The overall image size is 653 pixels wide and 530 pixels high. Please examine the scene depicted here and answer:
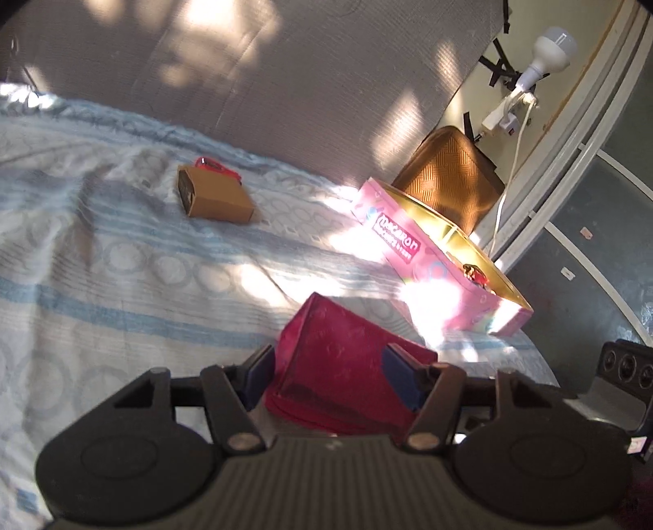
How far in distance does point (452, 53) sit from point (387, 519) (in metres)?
0.620

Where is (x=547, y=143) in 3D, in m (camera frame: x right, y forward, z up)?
(0.618, 0.650, 0.390)

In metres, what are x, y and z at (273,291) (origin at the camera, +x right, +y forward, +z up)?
(-0.047, 0.234, -0.010)

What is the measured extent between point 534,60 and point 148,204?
64.7 cm

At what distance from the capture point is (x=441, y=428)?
2.46 inches

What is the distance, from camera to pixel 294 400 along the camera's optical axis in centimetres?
13.4

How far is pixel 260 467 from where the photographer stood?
5.1cm

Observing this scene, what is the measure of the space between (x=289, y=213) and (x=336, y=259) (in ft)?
0.297

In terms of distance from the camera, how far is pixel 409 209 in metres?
0.629

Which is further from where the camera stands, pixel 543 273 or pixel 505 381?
pixel 543 273

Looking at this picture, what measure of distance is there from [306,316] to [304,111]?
1.244 feet

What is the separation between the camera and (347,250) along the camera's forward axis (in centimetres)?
38.6

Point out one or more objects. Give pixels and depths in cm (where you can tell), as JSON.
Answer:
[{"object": "brown cardboard box", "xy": [216, 200], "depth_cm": 25.3}, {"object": "open pink tin", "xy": [407, 249], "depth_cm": 42.1}, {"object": "pouch", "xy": [339, 358]}]

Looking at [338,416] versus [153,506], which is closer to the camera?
[153,506]

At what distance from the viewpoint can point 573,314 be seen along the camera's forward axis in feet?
1.907

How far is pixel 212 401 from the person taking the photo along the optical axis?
7.3cm

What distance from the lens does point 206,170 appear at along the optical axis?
274 millimetres

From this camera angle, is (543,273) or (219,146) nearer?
(219,146)
